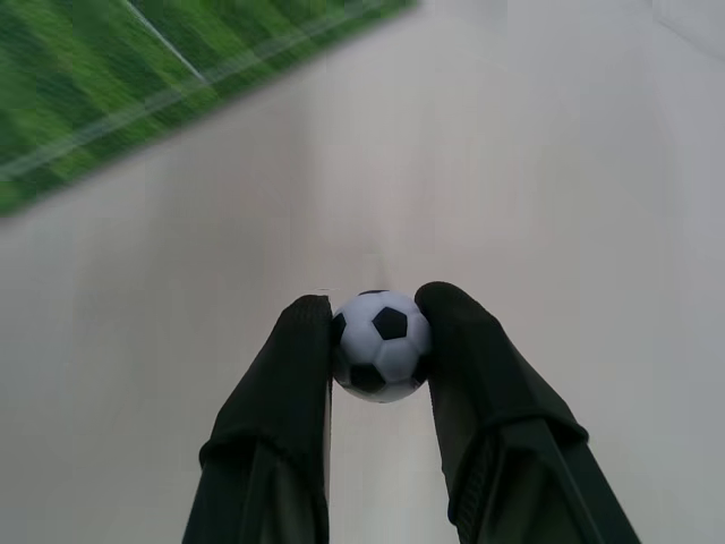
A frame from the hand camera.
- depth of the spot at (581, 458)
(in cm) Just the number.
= 6.0
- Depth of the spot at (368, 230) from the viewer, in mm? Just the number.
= 165
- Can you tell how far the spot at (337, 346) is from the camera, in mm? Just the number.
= 84
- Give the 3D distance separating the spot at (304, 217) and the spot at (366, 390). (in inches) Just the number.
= 3.7
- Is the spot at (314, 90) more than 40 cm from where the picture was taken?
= No.
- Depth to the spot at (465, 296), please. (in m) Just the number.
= 0.088
